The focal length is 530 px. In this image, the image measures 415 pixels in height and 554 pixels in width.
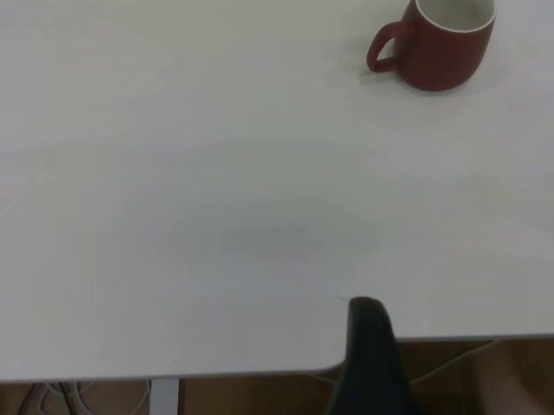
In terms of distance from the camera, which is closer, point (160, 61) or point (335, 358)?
point (335, 358)

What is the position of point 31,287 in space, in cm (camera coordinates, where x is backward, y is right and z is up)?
(-47.7, -22.4, -6.6)

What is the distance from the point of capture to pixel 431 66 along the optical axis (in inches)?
20.85

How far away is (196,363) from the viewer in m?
0.45

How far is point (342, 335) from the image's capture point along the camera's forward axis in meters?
0.11

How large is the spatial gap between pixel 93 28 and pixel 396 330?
18.27 inches

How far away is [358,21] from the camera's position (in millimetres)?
616

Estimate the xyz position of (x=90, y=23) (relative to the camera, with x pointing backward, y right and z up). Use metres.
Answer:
(-0.609, -0.219, 0.217)

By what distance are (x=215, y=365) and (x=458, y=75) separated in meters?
0.37

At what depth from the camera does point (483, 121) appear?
1.834 ft

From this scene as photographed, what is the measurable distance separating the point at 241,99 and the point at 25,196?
0.23 metres

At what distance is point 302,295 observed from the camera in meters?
0.48

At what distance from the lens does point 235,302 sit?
47.3 cm

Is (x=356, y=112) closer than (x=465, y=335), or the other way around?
(x=465, y=335)

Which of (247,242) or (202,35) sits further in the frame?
(202,35)

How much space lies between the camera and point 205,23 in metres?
0.61

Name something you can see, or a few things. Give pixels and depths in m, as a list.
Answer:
- red cup (441, 44): 0.501 m

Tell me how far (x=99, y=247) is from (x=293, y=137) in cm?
21.8
